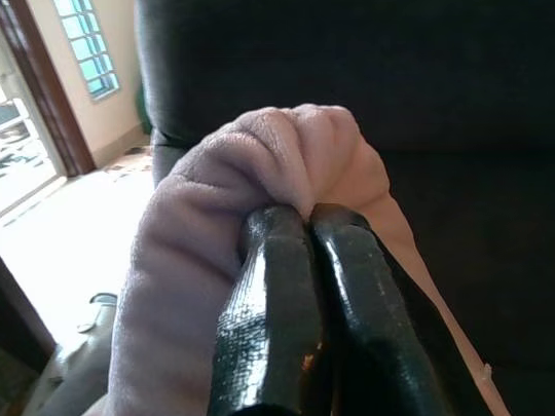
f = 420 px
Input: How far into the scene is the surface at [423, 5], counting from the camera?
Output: 12.3 inches
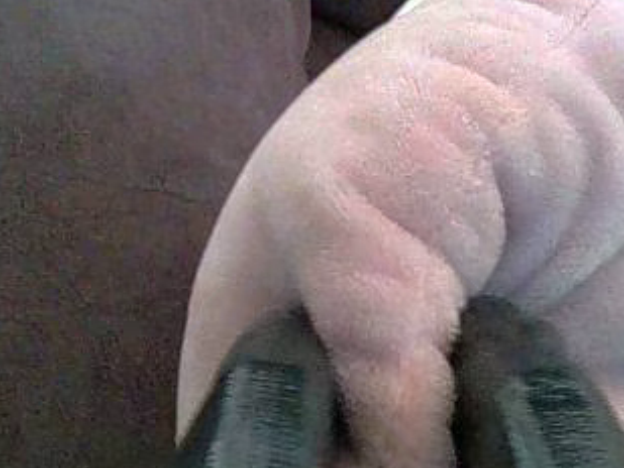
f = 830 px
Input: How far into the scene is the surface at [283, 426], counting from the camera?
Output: 2.7 inches
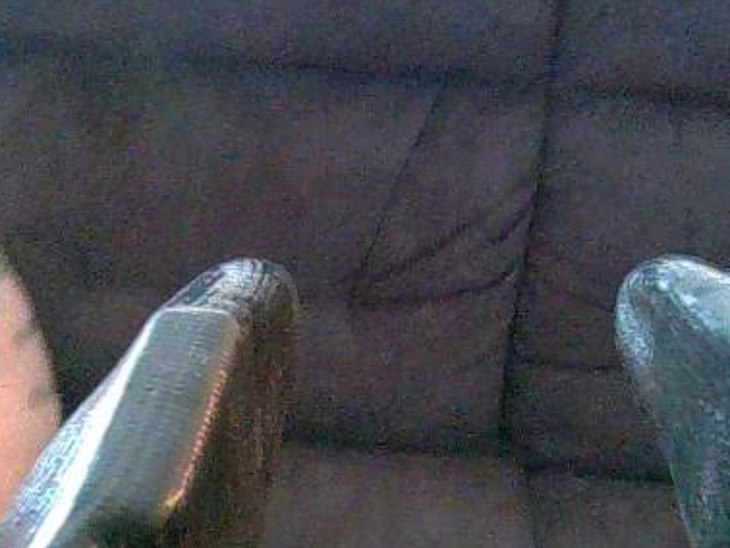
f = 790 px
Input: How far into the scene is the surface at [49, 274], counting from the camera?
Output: 25.6 inches
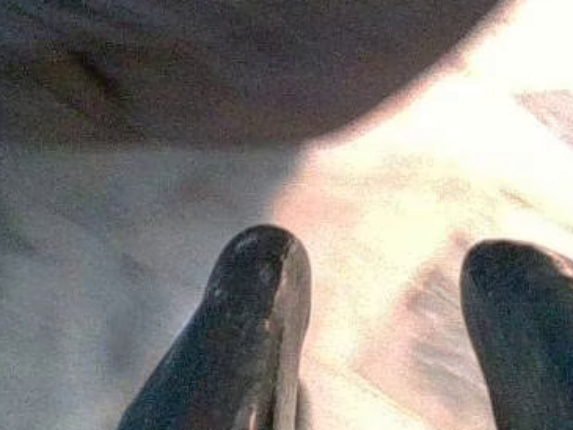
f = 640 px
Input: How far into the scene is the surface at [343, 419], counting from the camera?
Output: 24.4 inches
